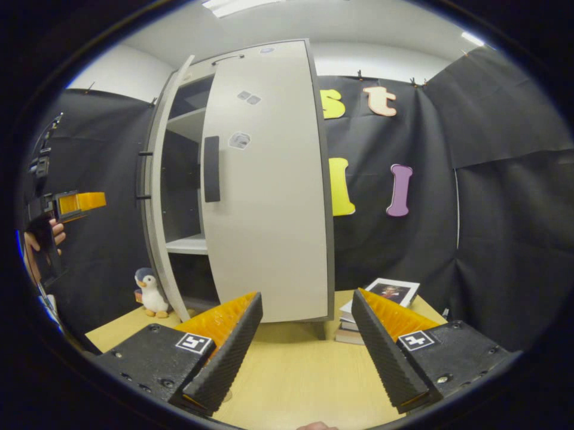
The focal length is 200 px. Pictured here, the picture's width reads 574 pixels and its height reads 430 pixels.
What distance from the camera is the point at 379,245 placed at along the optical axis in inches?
32.86

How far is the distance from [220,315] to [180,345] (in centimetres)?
4.7

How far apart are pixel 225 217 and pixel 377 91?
44.49 inches

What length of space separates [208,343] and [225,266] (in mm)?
325

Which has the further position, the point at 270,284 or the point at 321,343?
the point at 321,343

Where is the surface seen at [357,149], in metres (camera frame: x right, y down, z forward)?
(0.331, -0.362, 0.819)

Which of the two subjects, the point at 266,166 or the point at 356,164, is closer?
the point at 266,166

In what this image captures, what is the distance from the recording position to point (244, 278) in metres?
0.376

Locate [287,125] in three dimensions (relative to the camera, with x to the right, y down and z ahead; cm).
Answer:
(-0.1, -21.1, 35.5)

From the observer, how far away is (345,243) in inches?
33.74

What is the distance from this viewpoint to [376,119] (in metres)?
0.792

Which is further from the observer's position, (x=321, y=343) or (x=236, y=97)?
(x=321, y=343)

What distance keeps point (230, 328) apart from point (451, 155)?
1.141 m

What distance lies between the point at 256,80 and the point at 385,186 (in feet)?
2.450

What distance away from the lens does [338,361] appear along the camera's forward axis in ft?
1.122

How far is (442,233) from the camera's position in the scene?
73.8cm

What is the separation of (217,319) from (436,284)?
1.145 meters

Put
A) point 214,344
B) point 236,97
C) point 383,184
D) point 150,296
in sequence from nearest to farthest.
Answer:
point 214,344 < point 236,97 < point 150,296 < point 383,184

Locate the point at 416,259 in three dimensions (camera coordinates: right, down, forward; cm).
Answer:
(66.5, 26.0, 79.6)

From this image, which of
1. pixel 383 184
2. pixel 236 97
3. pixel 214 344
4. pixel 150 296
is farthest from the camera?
pixel 383 184

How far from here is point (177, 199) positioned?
1.932 ft

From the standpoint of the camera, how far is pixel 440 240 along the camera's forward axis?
0.744 metres

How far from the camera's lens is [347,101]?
0.840 m
